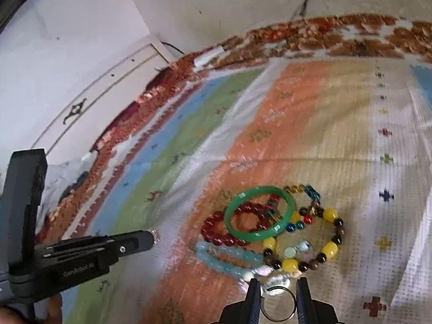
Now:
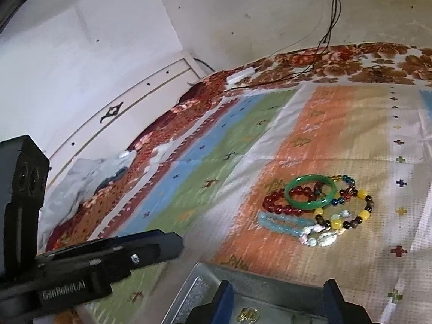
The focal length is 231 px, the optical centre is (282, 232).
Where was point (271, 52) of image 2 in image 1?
[243, 29]
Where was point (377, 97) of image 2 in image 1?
[359, 73]
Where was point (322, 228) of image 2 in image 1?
[271, 270]
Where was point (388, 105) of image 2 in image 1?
[372, 82]
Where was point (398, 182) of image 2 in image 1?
[381, 195]
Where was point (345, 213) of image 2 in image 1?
[304, 247]
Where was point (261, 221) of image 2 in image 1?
[200, 253]
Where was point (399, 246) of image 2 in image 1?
[377, 298]
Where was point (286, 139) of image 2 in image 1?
[243, 131]
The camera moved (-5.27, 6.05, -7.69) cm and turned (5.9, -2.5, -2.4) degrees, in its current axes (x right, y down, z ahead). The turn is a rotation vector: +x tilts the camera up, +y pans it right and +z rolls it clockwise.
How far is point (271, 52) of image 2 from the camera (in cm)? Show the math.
Match in image 1: (243, 29)
Lens distortion: too large to triangulate
Depth by eye ≈ 89.4 cm
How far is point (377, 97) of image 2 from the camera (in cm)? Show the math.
Match in image 1: (359, 73)
Lens distortion: too large to triangulate
Depth by eye ≈ 49.7 cm
